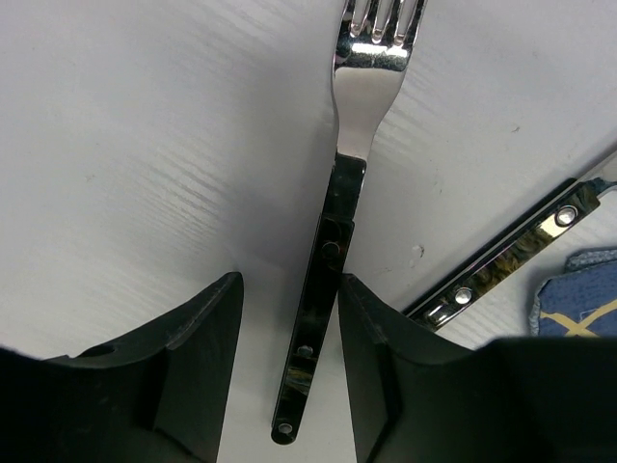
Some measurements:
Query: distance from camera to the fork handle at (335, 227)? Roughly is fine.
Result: Around 13 centimetres
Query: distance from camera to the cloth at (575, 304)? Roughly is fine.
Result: Around 15 centimetres
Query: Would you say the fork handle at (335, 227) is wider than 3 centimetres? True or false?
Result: False
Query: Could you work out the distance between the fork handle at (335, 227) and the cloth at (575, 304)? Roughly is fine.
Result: Around 10 centimetres
